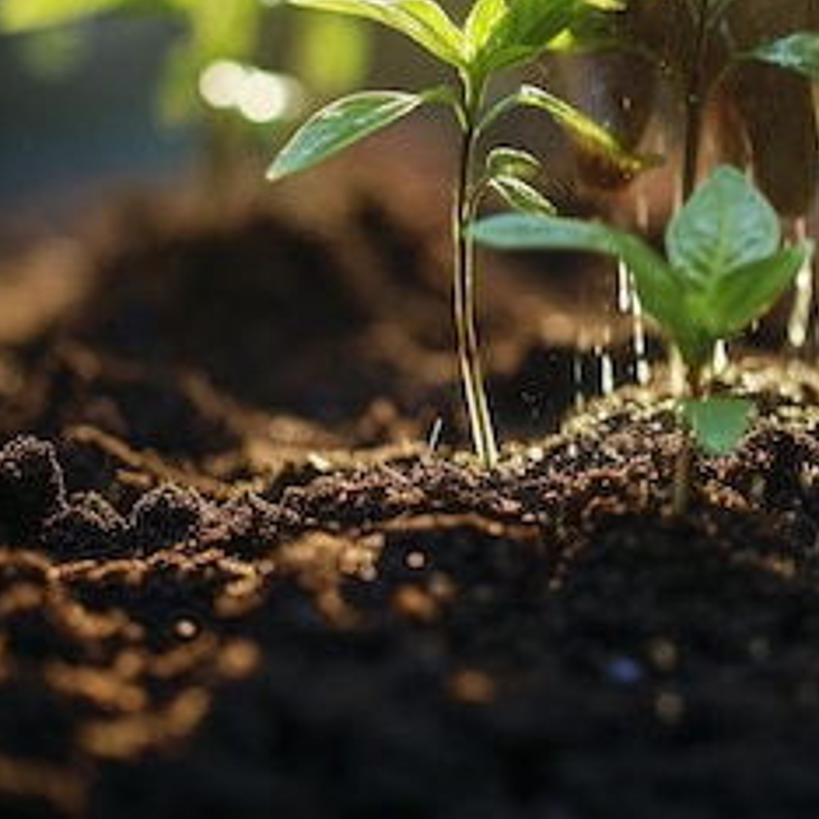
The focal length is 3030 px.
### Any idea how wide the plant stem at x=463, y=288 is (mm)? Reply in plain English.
To fit around the plant stem at x=463, y=288, the fingers should spread 3 mm.

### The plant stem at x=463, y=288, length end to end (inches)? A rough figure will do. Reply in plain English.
From one end to the other, the plant stem at x=463, y=288 is roughly 3 in.

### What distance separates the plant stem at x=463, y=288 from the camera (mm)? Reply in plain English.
The estimated depth of the plant stem at x=463, y=288 from the camera is 572 mm.

